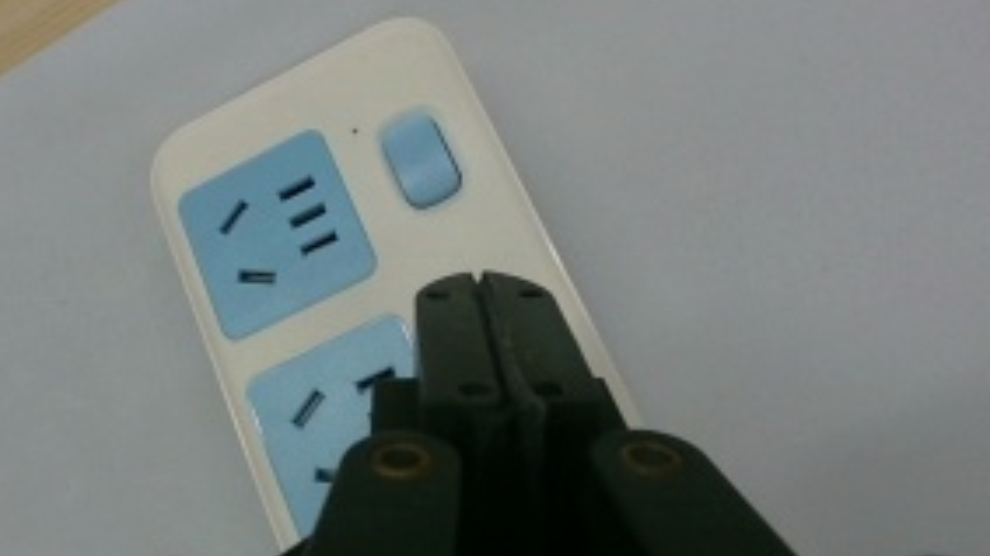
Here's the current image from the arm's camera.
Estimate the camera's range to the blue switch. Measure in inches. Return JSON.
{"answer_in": 6}
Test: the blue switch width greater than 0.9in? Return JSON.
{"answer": false}
